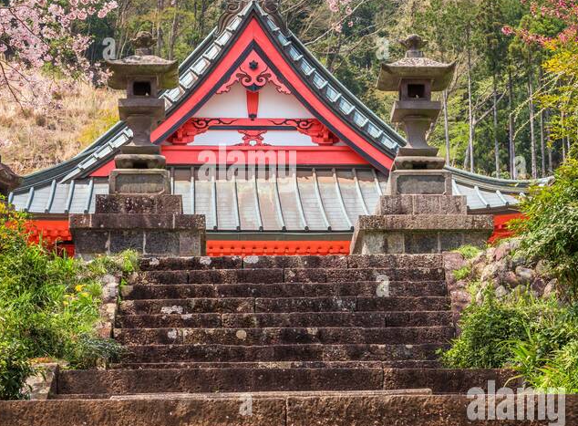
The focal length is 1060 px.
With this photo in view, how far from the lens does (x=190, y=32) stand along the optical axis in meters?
40.6

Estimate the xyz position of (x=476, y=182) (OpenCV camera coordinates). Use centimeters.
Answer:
(311, -50, 1775)

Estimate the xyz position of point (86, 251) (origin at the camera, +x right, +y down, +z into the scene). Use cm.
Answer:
(-234, 44, 1214)

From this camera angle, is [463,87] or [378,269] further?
[463,87]

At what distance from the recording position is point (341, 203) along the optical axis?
16968 millimetres

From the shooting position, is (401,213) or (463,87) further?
(463,87)

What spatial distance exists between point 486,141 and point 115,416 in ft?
104

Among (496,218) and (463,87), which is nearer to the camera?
(496,218)

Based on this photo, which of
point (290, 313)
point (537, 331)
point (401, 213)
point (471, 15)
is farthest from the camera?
point (471, 15)

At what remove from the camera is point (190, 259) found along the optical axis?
11.6 meters

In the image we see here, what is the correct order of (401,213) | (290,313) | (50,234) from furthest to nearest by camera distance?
(50,234) → (401,213) → (290,313)

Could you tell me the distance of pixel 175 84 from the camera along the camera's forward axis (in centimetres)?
1357

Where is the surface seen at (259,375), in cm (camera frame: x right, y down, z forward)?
(-24, 133, 869)

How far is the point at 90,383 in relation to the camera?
8354 millimetres

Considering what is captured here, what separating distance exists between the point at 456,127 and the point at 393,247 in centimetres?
2680

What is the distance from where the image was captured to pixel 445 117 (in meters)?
34.9

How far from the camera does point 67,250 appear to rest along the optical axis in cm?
1633

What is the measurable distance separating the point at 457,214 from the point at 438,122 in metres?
27.7

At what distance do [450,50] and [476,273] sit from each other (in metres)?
26.7

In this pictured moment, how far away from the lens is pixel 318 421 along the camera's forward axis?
22.4 feet

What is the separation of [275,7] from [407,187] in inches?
248

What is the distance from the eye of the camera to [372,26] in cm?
4155

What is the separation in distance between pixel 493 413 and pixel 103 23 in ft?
133
